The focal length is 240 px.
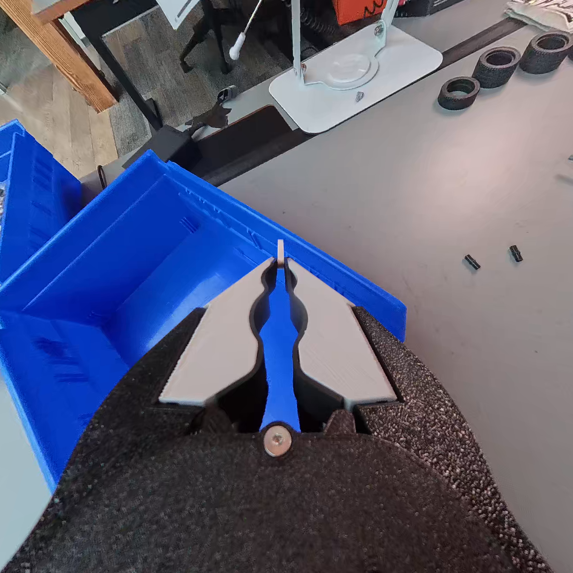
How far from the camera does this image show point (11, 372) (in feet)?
0.58

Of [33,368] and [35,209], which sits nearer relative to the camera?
[33,368]

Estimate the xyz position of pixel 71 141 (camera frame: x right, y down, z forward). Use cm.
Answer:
(-162.3, -109.4, 181.2)

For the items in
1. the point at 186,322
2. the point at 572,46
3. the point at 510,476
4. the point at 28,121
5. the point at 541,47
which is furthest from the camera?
the point at 28,121

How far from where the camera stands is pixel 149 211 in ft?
0.89

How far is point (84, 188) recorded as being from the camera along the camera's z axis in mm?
418

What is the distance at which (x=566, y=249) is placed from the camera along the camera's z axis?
0.733 ft

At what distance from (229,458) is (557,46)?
1.759 feet

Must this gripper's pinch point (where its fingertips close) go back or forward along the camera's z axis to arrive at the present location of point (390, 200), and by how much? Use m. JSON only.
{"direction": "forward", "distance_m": 0.129}

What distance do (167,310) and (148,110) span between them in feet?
6.24

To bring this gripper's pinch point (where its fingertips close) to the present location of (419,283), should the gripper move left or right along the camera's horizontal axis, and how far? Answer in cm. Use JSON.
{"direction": "right", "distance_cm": 13.3}

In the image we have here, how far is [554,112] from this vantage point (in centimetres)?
27.7

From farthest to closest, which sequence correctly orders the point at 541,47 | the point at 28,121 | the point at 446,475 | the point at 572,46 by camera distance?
1. the point at 28,121
2. the point at 541,47
3. the point at 572,46
4. the point at 446,475

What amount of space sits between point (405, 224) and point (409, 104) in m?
0.19

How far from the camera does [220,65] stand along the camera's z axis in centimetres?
174.8

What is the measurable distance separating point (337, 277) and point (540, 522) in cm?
21.9

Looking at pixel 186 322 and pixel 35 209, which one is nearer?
pixel 186 322

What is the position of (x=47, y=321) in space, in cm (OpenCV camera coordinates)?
(-24.7, 3.6, 24.9)

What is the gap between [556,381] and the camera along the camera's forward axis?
191 mm

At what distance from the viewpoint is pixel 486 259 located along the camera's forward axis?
23.6 cm

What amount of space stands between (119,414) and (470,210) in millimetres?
329

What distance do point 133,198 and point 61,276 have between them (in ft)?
0.35

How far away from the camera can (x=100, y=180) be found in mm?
404

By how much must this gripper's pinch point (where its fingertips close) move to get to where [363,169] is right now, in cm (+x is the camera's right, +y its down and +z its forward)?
(9.8, -13.5, 15.4)

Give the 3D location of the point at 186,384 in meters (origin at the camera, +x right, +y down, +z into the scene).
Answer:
(-0.028, 0.027, 0.067)

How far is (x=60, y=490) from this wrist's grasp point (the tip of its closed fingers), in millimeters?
127

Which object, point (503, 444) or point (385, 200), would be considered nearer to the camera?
point (503, 444)
